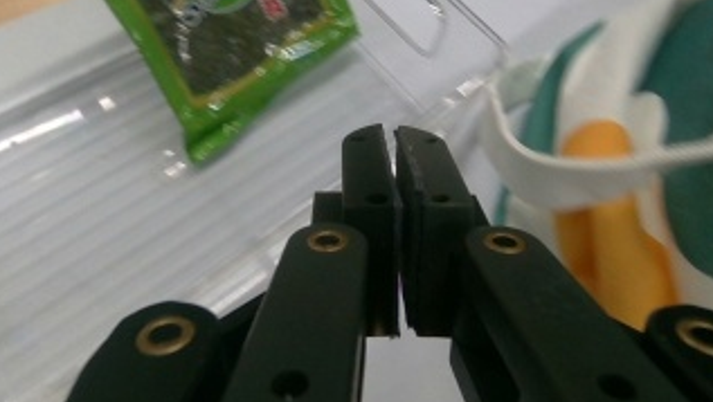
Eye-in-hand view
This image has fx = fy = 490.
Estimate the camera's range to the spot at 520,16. 31.5 centimetres
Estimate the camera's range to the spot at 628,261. 16.8 centimetres
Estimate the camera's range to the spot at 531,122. 25.0 centimetres
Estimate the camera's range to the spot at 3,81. 24.5 centimetres
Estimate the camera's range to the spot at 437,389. 21.9 centimetres
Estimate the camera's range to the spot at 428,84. 28.3 centimetres
